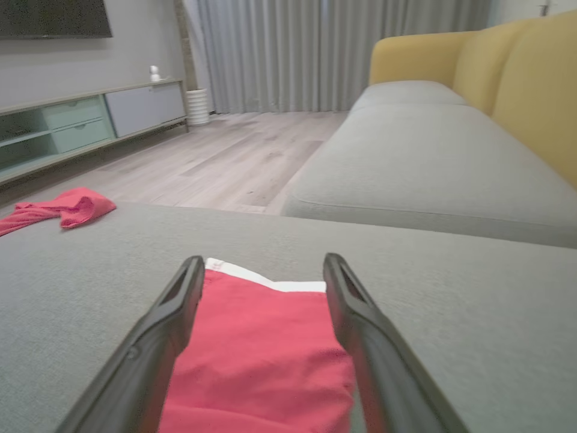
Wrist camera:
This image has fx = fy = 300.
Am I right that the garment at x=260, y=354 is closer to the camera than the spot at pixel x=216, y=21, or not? yes
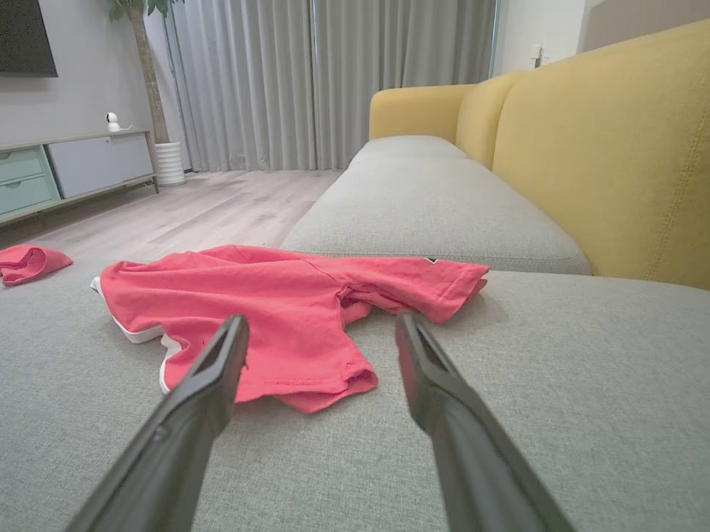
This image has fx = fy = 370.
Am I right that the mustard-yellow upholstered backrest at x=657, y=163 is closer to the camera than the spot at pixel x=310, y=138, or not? yes
